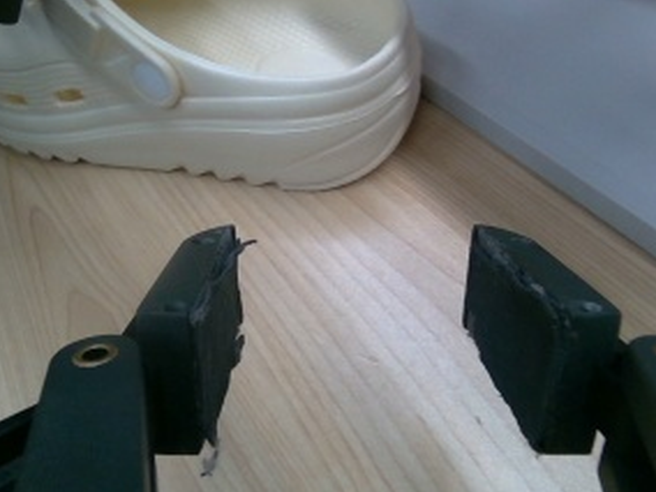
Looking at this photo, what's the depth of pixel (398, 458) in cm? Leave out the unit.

15.9

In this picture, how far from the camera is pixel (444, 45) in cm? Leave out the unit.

24.4

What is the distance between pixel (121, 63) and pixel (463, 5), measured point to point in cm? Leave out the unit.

17.3

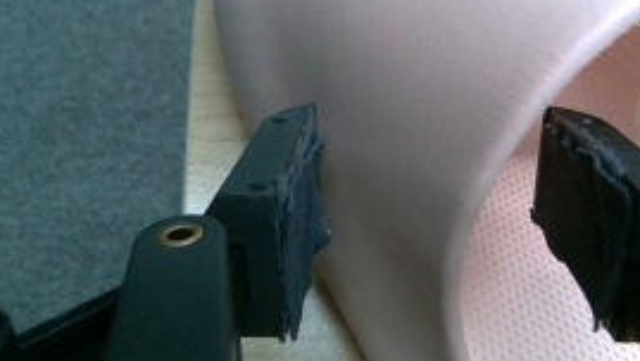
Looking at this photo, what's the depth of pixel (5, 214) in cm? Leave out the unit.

77.4

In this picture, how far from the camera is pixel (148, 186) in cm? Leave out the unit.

80.8

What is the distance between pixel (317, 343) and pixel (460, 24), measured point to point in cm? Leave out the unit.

8.1

